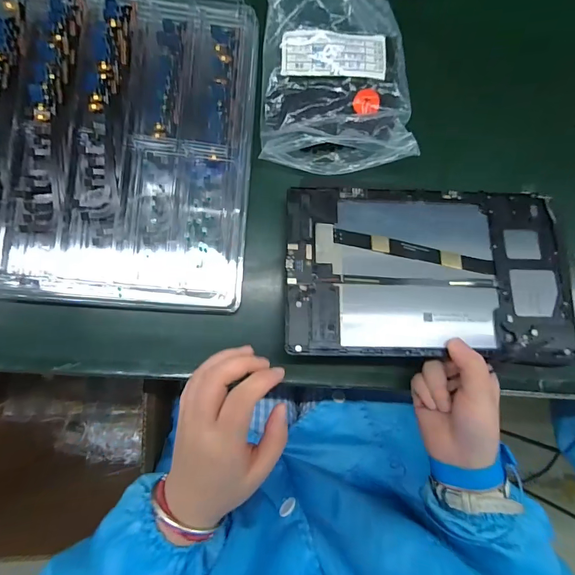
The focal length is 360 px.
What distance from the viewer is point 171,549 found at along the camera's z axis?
0.830ft

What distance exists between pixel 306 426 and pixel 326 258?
0.829ft

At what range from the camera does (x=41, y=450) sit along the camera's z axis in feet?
2.490

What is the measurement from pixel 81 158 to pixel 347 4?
10.58 inches

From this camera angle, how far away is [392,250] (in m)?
0.313

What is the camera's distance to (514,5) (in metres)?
0.500

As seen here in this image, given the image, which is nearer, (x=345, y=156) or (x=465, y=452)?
(x=465, y=452)

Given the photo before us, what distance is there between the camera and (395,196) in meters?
0.332

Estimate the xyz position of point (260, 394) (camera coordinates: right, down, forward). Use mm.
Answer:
(-17, 70, 231)

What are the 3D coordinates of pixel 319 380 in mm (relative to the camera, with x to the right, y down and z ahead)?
(31, 88, 336)

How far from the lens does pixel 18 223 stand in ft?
0.987

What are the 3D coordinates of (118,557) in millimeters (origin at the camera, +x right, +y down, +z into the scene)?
(-122, 196, 253)

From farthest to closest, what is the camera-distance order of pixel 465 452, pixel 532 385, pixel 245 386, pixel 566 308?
1. pixel 532 385
2. pixel 566 308
3. pixel 465 452
4. pixel 245 386

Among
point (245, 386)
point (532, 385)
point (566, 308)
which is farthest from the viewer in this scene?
point (532, 385)

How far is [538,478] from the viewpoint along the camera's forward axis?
1.033 metres

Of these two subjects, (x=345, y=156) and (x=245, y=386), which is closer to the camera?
(x=245, y=386)

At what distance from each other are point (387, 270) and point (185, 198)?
0.601 ft

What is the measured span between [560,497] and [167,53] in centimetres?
137.0

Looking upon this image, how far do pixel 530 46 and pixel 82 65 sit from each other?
53.3cm

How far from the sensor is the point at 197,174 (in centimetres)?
32.5

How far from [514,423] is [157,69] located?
1.250 meters

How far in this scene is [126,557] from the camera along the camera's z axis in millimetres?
253

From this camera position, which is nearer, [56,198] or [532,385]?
[56,198]
